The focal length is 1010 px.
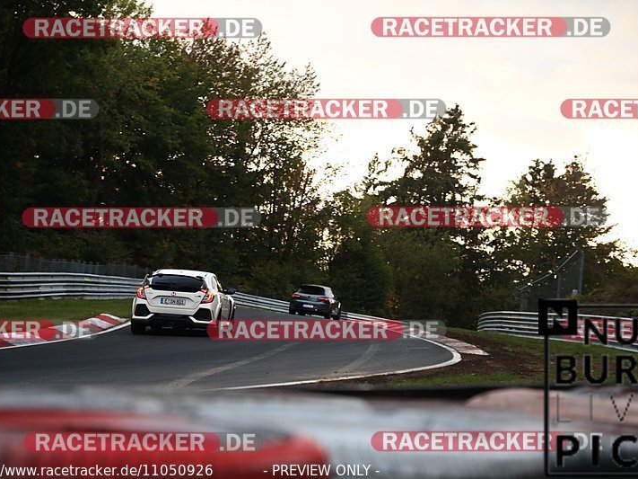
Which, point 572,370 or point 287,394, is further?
point 287,394

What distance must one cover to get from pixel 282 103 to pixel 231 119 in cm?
365

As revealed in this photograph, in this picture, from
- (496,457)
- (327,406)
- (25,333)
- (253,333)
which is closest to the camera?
(496,457)

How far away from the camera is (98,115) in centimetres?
5681

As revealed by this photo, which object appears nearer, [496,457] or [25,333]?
[496,457]

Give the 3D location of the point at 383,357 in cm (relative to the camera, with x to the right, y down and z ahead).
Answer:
(99, 180, 1548)

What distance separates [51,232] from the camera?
5322 cm

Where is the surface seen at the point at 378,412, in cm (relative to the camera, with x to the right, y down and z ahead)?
(21, 62, 365)

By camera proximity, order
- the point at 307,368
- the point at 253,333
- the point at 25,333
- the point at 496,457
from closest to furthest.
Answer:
the point at 496,457 → the point at 307,368 → the point at 25,333 → the point at 253,333

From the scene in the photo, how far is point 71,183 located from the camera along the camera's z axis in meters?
56.0

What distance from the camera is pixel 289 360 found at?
545 inches

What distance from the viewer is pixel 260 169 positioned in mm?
73447

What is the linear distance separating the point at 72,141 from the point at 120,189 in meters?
12.3

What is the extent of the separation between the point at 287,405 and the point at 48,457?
1.23m

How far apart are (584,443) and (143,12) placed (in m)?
68.3

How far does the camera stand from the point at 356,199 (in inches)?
3110

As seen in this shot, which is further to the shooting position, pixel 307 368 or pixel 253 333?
pixel 253 333

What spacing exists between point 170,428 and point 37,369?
845 centimetres

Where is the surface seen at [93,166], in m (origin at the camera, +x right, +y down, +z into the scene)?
(-13.75, -4.44, 61.81)

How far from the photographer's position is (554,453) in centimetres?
312

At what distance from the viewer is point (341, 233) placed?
79.7m

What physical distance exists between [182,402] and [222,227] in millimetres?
68226

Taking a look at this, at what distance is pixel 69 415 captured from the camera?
3072 millimetres
